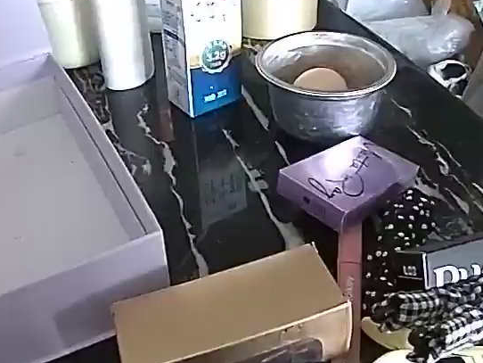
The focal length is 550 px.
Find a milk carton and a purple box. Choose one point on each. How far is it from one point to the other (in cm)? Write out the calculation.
Milk carton: at (202, 32), depth ≈ 38.1 cm
Purple box: at (343, 179), depth ≈ 31.4 cm
Offset in the image plane ≈ 13.5 cm
Depth offset = 38.1 − 31.4 = 6.7 cm
Straight-line distance = √(offset in the image plane² + depth offset²) = √(13.5² + 6.7²) = 15.1 cm
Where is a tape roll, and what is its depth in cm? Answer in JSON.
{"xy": [281, 1], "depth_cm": 49.4}
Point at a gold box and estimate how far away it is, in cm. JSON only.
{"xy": [236, 326], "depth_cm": 22.8}
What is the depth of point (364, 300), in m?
0.268
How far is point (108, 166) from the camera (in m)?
0.329
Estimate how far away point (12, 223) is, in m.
0.345
